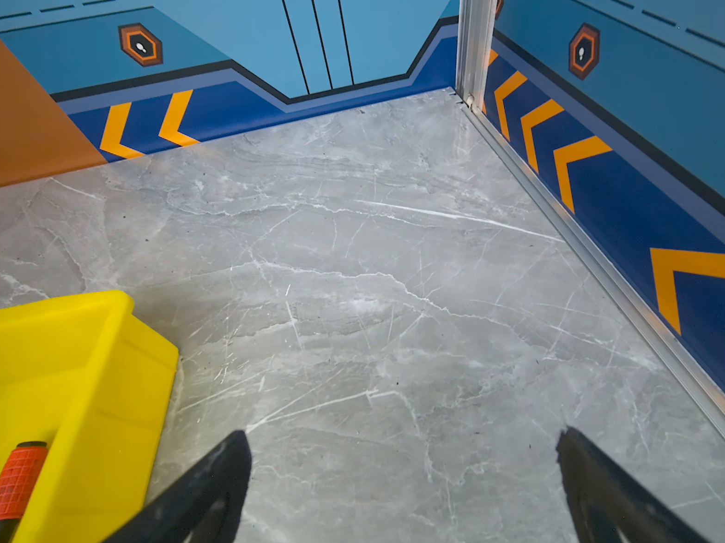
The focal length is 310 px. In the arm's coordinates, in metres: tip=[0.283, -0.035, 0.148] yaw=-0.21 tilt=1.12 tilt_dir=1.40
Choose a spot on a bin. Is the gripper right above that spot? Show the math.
Bin: at (96, 365)
Spot straight below the gripper: (416, 486)
Error right in the picture ≈ -0.187 m
Error up in the picture ≈ 0.052 m
Picture right, in the arm's axes = (cos(yaw), sin(yaw)) = (cos(-0.21), sin(-0.21)) = (0.978, -0.208)
Picture up, in the arm's axes = (-sin(yaw), cos(yaw)) = (0.208, 0.978)
Move = error right * picture right + error up * picture up = -0.187 * (0.978, -0.208) + 0.052 * (0.208, 0.978) = (-0.172, 0.090) m
New position = tip + move = (0.283, -0.035) + (-0.172, 0.090) = (0.111, 0.055) m
Length of the move = sqrt((-0.172)^2 + 0.090^2) = 0.194 m
Lined up (within 0.02 m)? 0.194 >= 0.02, so no
